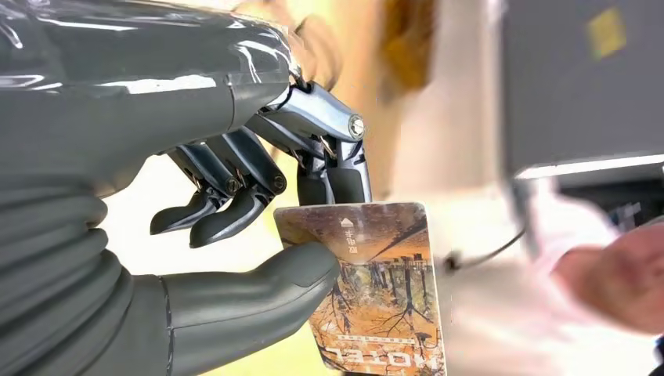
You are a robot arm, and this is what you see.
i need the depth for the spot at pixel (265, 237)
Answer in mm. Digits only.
404
